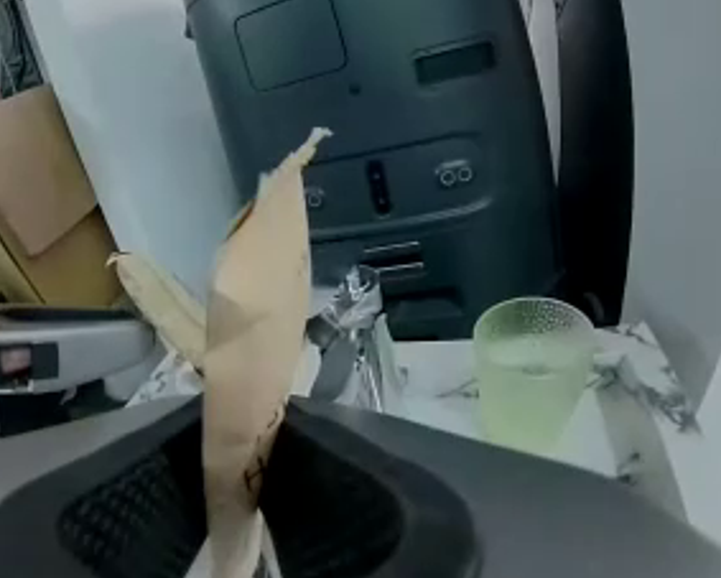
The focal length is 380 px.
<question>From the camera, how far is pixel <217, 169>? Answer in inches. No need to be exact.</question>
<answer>About 32 inches from the camera.</answer>
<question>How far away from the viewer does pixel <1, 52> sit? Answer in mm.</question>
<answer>That's 804 millimeters.</answer>
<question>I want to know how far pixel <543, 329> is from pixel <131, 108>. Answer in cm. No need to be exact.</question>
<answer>Around 69 centimeters, point to point.</answer>
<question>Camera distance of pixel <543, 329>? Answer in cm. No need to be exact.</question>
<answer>It's 29 centimeters away.</answer>
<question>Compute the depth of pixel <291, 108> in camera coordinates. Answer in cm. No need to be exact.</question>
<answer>Pixel <291, 108> sits about 53 centimeters away.</answer>
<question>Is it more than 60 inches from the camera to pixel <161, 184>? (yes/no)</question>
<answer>no</answer>
